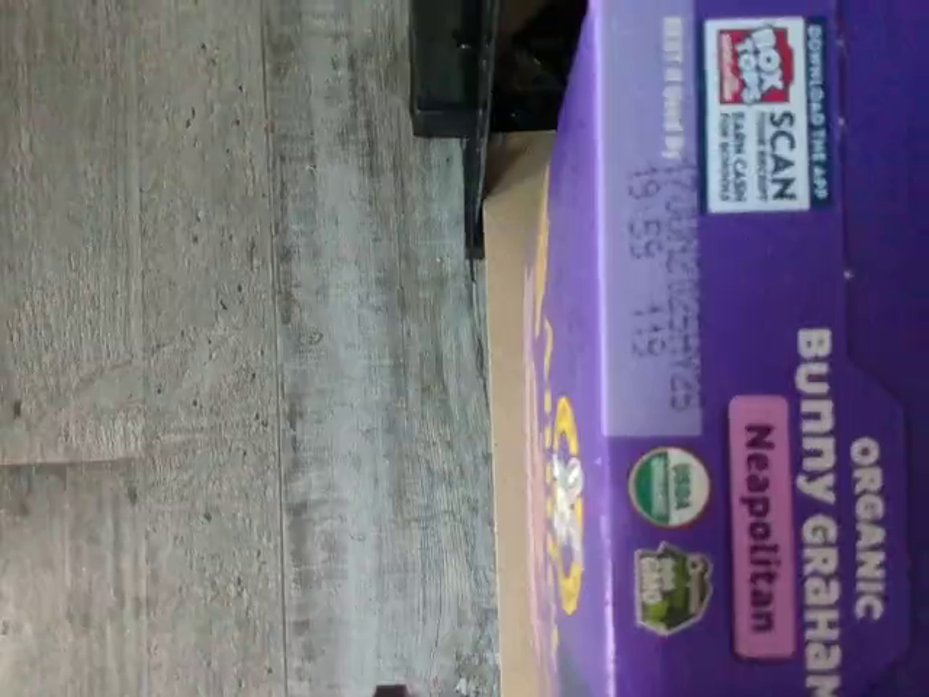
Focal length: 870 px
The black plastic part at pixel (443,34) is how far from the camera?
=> Approx. 29.7 cm.
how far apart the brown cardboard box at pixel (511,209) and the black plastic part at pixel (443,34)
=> Approx. 6.3 cm.
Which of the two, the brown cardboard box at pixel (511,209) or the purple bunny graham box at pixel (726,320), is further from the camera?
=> The brown cardboard box.
